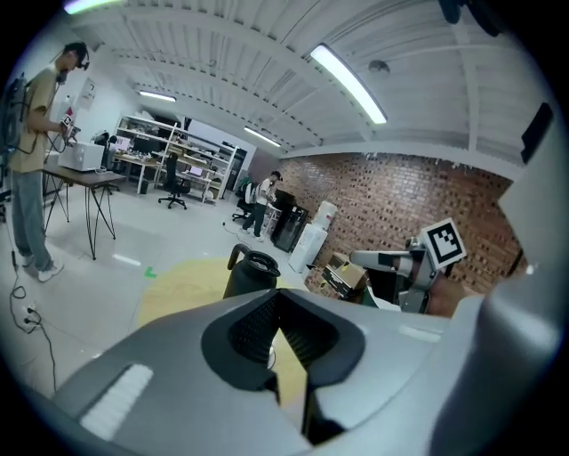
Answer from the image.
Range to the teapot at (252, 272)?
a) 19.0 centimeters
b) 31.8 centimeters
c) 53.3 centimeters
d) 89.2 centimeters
b
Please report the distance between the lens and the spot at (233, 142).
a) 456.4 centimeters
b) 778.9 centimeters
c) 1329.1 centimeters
a
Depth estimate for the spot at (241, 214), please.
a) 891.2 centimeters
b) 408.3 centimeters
b
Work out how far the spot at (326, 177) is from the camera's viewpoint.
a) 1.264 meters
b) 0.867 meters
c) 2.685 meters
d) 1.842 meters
c
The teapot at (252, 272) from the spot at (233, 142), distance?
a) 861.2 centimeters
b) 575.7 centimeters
b
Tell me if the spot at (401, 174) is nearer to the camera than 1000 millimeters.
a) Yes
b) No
b
